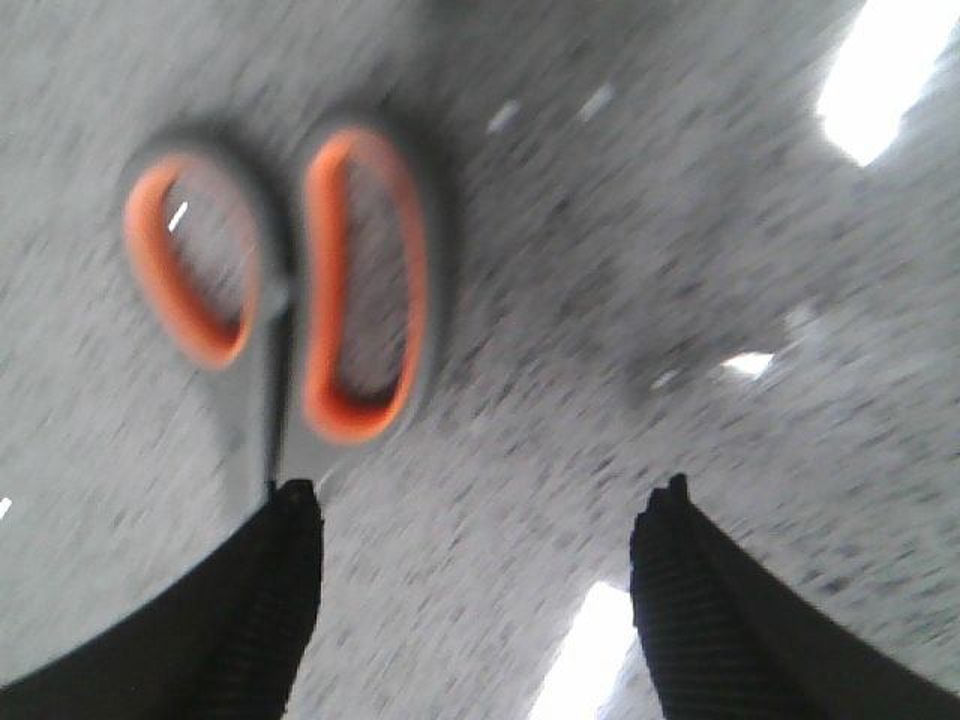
Report the distance the scissors near <288, 411> lies ahead of the fingertips along the gripper's heading.

approx. 0.065 m

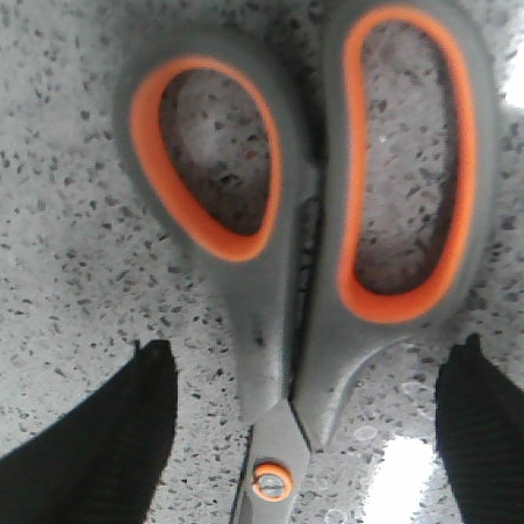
Report the distance the scissors near <295, 373> lies ahead of the fingertips along the gripper's heading.

approx. 0.019 m

